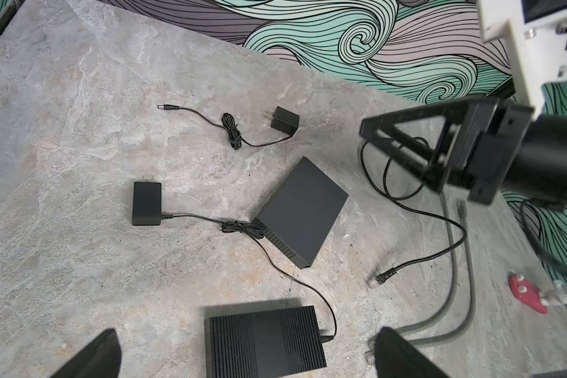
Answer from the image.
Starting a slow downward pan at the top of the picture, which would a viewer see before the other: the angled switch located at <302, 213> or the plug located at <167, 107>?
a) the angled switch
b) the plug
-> b
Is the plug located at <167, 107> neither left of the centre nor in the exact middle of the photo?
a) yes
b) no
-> b
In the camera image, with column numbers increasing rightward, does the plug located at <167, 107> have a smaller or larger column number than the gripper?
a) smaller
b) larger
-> a
